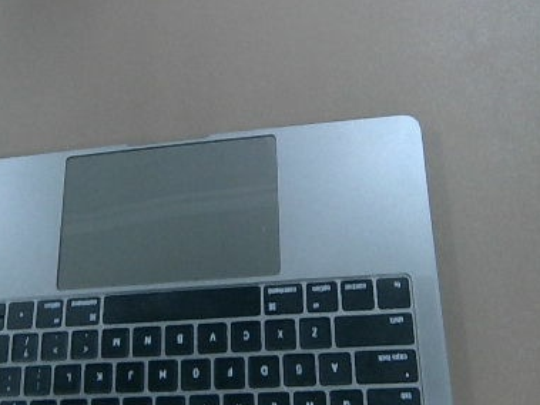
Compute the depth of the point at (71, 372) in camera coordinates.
37.8 centimetres.
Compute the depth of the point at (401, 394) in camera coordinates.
34.1 centimetres.
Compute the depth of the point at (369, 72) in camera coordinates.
40.2 centimetres.
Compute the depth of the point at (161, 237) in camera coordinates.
39.1 centimetres.
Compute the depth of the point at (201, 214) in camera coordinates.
39.0 centimetres.
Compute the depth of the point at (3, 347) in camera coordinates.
39.2 centimetres.
